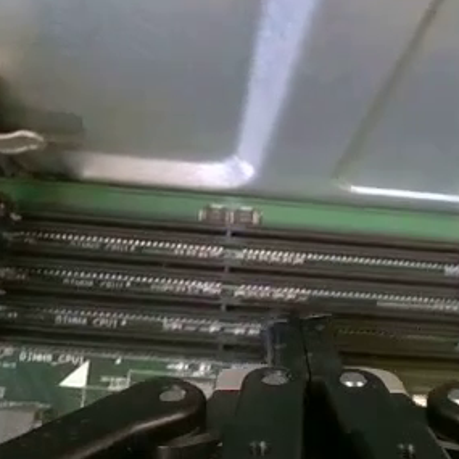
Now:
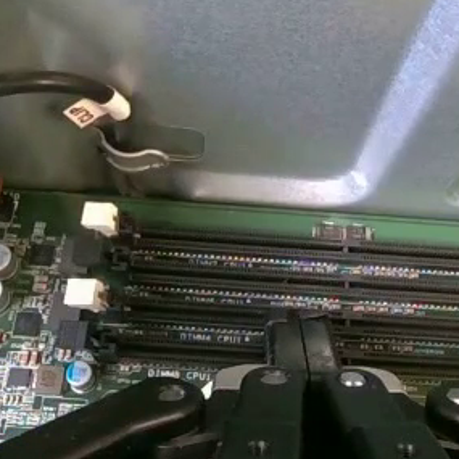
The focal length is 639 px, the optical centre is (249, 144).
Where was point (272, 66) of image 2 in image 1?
[126, 50]
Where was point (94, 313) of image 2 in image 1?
out of view
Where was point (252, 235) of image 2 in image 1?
[136, 219]
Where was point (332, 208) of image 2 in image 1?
[220, 191]
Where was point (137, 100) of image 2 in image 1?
[1, 82]
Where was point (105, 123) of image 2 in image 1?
out of view
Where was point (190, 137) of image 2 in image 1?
[67, 119]
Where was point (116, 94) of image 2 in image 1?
out of view
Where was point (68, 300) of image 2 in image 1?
out of view
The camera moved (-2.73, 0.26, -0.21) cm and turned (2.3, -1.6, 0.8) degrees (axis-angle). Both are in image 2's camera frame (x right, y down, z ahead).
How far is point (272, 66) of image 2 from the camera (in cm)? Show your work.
In image 1: (126, 50)
Lens distortion: small
With the camera's turn undone = (126, 50) rotated by (-2.3, 1.6, -0.8) degrees = (144, 78)
Shift in x = 144 − 272 = -128 px
Pixels from centre = 144 − 249 = -105 px
Depth = (focal length × move right − pixels from centre × move ahead) / shift = (639 × (-2.73) − (-105) × (-0.21)) / (-128) = (-1744.47 − 22.05) / (-128) = -1766.52 / (-128) = 13.8 cm
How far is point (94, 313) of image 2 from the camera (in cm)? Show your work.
In image 1: out of view, so can't triangulate
Depth by eye ≈ 15.7 cm
